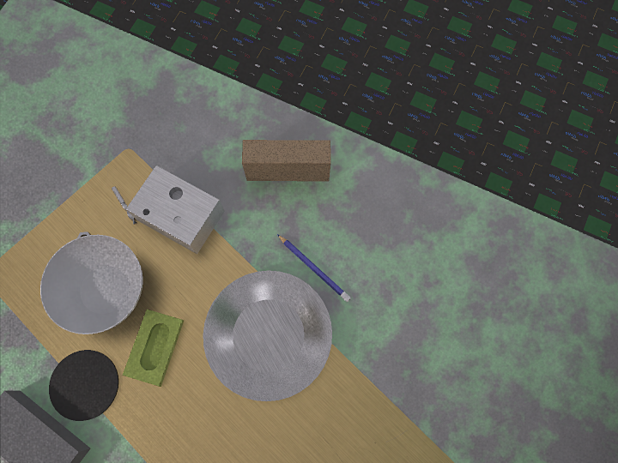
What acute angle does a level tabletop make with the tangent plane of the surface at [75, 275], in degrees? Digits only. 45
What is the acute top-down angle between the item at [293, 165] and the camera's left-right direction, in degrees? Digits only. 0
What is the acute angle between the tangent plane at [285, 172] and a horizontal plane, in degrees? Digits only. 90
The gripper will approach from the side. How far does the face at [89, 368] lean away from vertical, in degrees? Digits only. 90
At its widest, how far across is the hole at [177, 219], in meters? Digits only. 0.01
